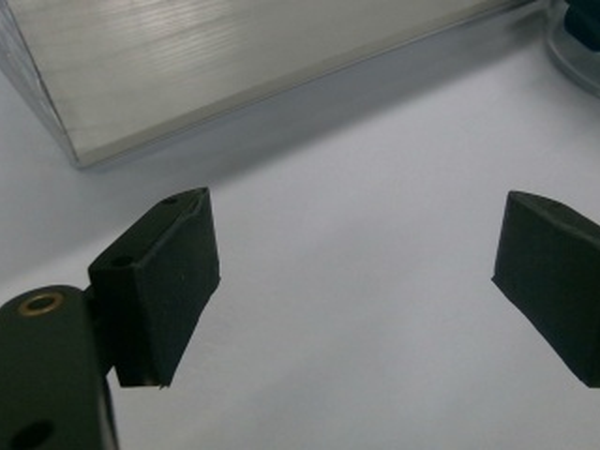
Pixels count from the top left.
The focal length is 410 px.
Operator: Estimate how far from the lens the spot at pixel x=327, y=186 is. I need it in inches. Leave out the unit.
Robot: 9.2
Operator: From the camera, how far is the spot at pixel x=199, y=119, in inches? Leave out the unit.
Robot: 9.6
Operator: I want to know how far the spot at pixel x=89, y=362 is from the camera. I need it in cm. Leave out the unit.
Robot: 5.9
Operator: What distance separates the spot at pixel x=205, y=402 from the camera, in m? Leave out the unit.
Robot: 0.176
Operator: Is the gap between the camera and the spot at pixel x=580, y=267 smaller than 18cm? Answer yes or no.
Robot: yes
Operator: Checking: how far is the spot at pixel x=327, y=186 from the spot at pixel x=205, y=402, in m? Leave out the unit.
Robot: 0.126
